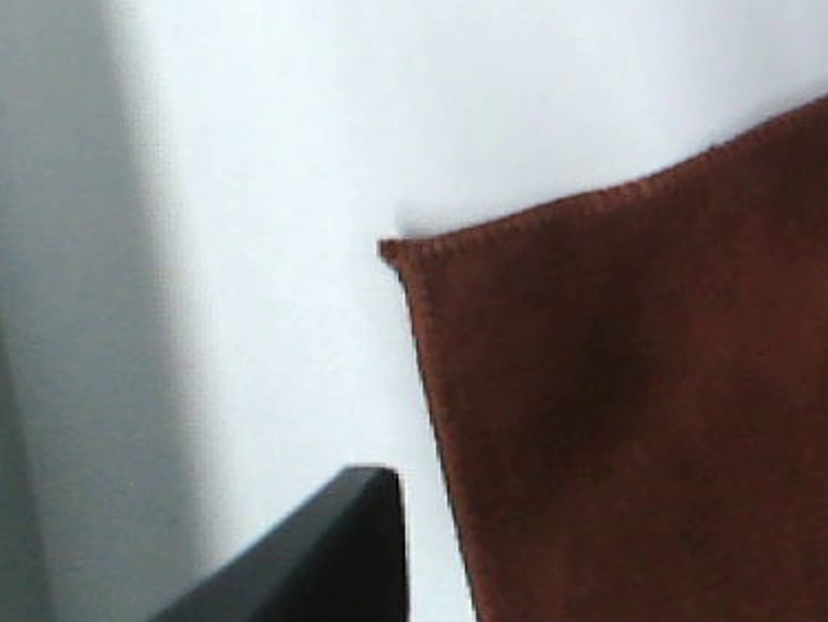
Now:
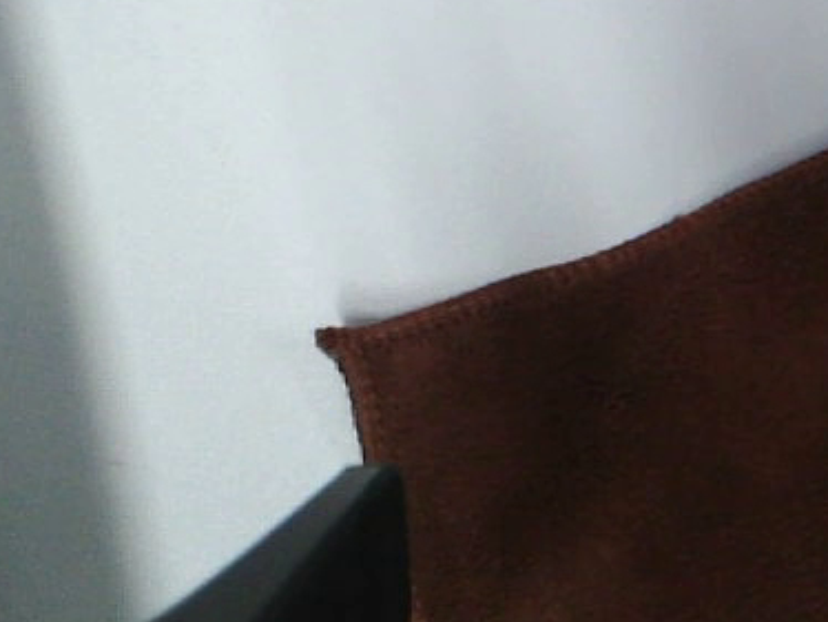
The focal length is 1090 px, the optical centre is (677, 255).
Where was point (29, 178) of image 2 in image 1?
[103, 100]
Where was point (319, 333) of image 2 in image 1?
[381, 243]
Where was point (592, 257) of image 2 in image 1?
[633, 183]
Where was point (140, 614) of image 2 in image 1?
[204, 506]
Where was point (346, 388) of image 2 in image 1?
[404, 296]
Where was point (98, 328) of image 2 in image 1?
[167, 241]
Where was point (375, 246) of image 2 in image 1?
[427, 169]
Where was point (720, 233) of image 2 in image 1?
[750, 162]
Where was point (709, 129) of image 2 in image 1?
[741, 64]
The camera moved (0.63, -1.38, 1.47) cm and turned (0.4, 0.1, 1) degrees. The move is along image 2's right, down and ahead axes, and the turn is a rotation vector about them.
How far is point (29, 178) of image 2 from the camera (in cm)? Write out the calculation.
Same point in image 1: (103, 100)
Lens distortion: small
Without the rotation = (103, 100) rotated by (-0.4, -0.1, -1) degrees = (99, 118)
Shift in x = 99 - 29 = 70 px
Pixels from centre = 99 - 677 = -578 px
Depth = (focal length × move right - pixels from centre × move ahead) / shift = (1090 × 0.63 - (-578) × 1.47) / 70 = (686.7 - (-849.66)) / 70 = 1536.36 / 70 = 21.9 cm
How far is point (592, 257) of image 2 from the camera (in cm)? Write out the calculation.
Same point in image 1: (633, 183)
Lens distortion: small
Without the rotation = (633, 183) rotated by (-0.4, -0.1, -1) degrees = (630, 191)
Shift in y = 191 - 257 = -66 px
Pixels from centre = 191 - 255 = -64 px
Depth = (focal length × move down - pixels from centre × move ahead) / shift = (1090 × (-1.38) - (-64) × 1.47) / (-66) = (-1504.2 - (-94.08)) / (-66) = -1410.12 / (-66) = 21.4 cm
